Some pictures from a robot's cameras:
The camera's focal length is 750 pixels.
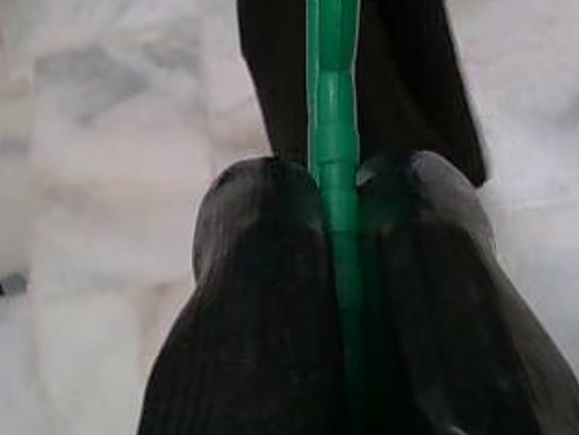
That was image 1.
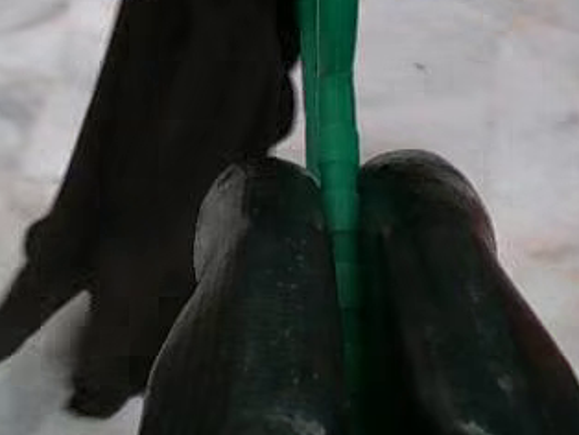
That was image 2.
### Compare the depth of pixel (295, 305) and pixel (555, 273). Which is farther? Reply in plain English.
Checking pixel (295, 305) against pixel (555, 273), the farther from the camera turns out to be pixel (555, 273).

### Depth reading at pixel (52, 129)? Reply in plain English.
From the look of it, pixel (52, 129) is 36.4 inches from the camera.

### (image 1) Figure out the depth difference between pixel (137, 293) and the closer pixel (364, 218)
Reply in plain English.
From the camera, pixel (137, 293) is more distant than pixel (364, 218) by 32.4 inches.

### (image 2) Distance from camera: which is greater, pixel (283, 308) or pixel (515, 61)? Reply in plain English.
Depth comparison of pixel (283, 308) and pixel (515, 61): the farther is pixel (515, 61).

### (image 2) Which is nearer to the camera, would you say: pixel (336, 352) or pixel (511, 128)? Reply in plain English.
Between pixel (511, 128) and pixel (336, 352), the nearer to the camera turns out to be pixel (336, 352).

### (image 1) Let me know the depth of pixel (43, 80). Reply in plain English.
Pixel (43, 80) sits 39.4 inches from the camera.

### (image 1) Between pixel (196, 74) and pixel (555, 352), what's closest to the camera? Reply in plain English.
Comparing how far pixel (196, 74) and pixel (555, 352) are from the camera, the nearer is pixel (555, 352).

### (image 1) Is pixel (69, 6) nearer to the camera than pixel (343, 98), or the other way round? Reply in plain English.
Of the two, pixel (343, 98) and pixel (69, 6), the one nearest the camera is pixel (343, 98).

